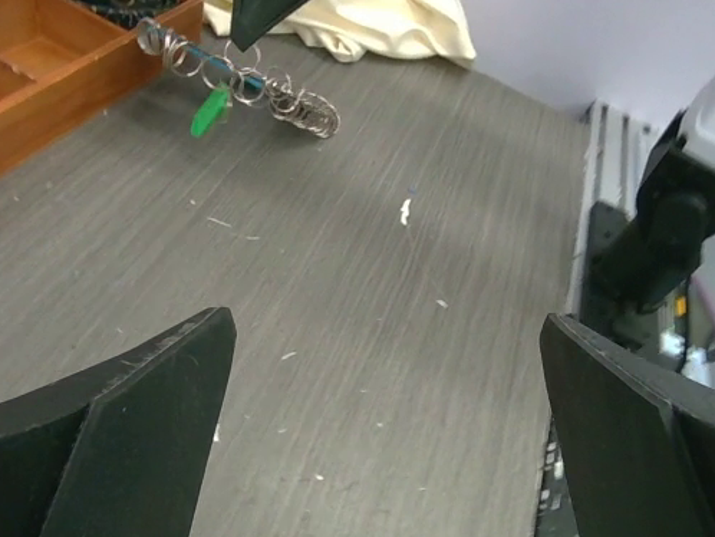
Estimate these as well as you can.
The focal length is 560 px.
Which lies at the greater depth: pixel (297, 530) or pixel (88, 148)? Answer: pixel (88, 148)
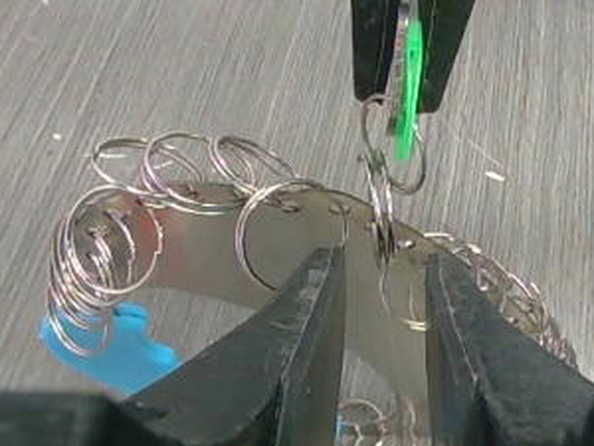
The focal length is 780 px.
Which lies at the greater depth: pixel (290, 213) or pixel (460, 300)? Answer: pixel (290, 213)
